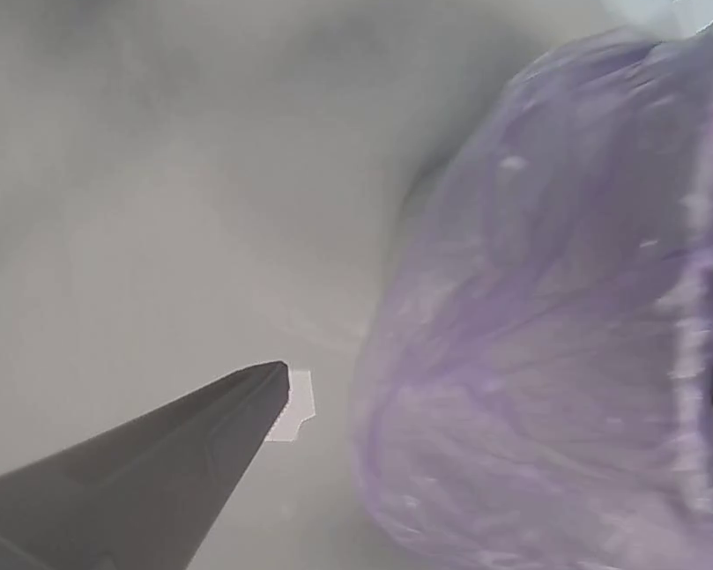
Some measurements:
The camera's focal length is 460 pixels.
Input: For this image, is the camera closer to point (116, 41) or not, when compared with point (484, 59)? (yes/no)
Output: Yes
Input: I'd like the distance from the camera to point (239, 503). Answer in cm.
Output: 31.3 centimetres
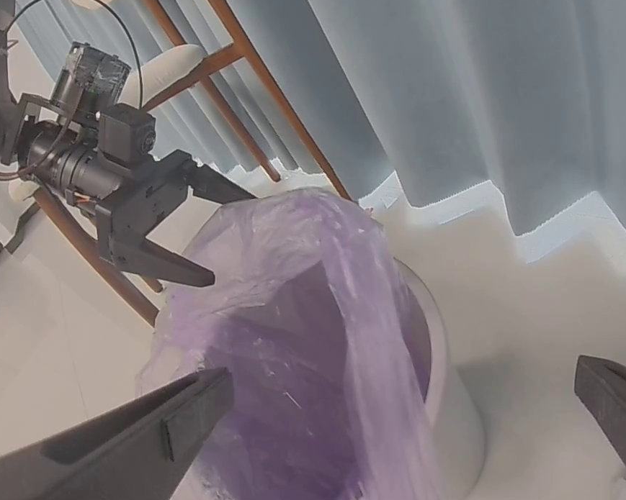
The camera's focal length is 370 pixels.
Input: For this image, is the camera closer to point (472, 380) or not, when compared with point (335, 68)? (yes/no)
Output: Yes
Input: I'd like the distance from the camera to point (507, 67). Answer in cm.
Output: 31.5 centimetres
